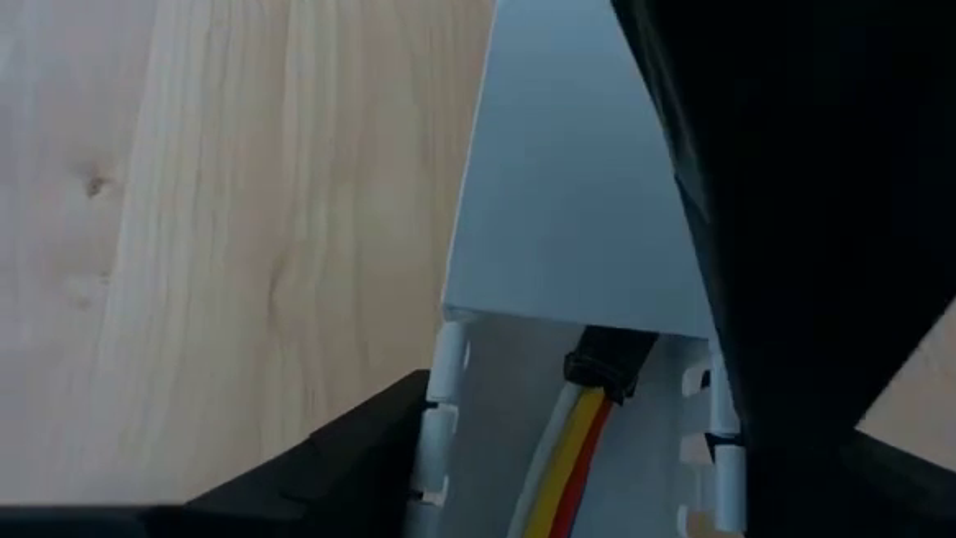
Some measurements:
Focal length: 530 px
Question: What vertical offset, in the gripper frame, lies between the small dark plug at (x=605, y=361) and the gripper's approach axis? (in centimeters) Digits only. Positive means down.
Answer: -0.5

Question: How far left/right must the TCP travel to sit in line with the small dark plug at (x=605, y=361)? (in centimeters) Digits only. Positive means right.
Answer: 0.6

